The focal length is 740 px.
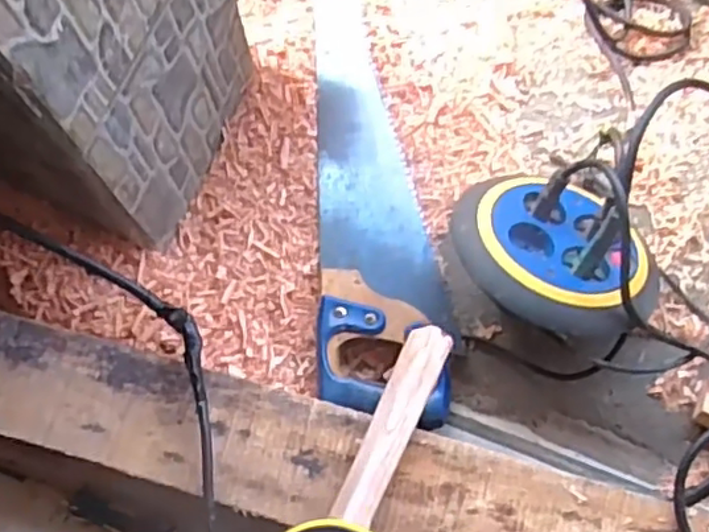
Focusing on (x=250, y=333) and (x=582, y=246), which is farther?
(x=250, y=333)

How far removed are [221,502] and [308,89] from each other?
0.398 metres

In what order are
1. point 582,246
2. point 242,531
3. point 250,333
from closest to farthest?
1. point 242,531
2. point 582,246
3. point 250,333

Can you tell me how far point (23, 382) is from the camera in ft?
1.769

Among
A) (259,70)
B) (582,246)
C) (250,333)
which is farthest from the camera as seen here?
(259,70)

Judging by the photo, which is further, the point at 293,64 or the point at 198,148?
the point at 293,64

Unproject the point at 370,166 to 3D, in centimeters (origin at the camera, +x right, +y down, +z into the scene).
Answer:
(1.3, -8.6, 68.1)

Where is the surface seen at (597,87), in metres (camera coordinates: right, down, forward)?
(0.239, -0.172, 0.760)

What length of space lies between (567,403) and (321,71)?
1.260 feet

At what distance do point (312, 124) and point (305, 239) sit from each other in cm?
11.4

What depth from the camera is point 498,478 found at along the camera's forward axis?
19.45 inches

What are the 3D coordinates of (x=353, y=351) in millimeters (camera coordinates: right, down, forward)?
(-2, 74, 616)

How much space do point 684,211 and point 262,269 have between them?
376 millimetres

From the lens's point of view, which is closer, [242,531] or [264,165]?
[242,531]

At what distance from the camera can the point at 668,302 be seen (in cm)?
61.9

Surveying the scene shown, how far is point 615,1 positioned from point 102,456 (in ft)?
2.280

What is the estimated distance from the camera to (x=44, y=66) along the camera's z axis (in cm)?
43.8

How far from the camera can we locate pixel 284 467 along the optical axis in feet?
1.650

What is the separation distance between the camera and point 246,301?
633 millimetres

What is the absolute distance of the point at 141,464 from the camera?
0.508 meters

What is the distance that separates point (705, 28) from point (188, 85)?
563 millimetres

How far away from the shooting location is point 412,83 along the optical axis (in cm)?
72.8

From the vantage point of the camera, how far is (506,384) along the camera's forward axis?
608mm
